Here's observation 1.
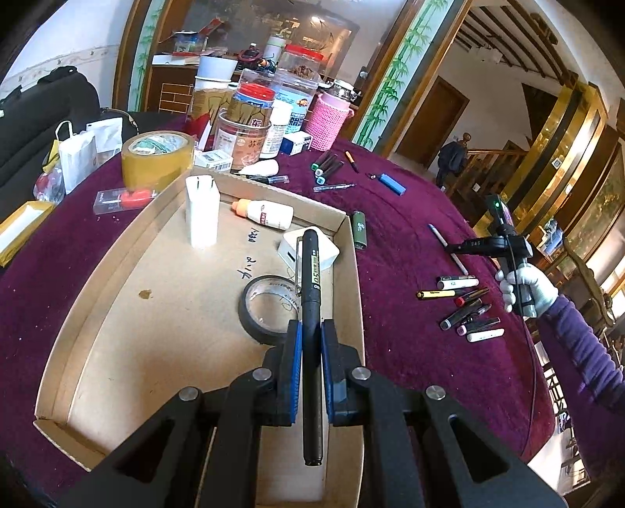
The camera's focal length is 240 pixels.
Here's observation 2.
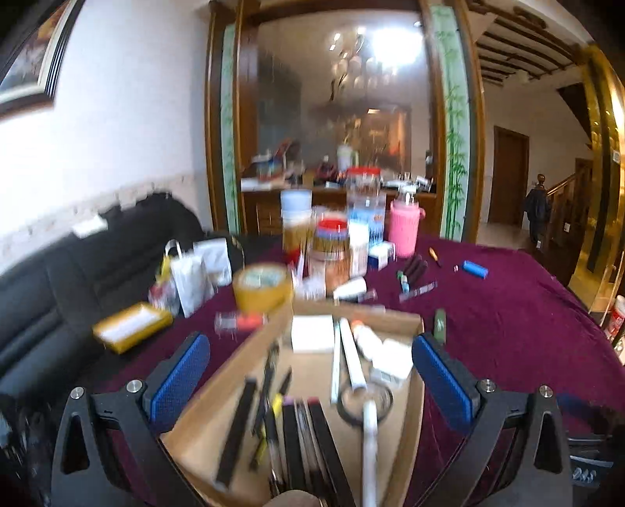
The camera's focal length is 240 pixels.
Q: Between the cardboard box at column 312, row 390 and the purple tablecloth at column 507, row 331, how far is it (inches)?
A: 13.7 inches
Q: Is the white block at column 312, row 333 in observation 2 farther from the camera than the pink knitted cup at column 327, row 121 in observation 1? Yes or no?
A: no
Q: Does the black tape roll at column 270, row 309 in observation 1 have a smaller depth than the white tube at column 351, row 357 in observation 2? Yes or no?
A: yes
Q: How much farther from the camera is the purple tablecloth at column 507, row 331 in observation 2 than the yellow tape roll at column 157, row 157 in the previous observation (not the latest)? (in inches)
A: 3.1 inches
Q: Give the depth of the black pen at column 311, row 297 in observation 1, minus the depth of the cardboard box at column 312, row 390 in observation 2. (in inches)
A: -4.5 inches
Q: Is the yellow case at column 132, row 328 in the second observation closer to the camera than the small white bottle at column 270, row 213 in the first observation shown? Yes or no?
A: no
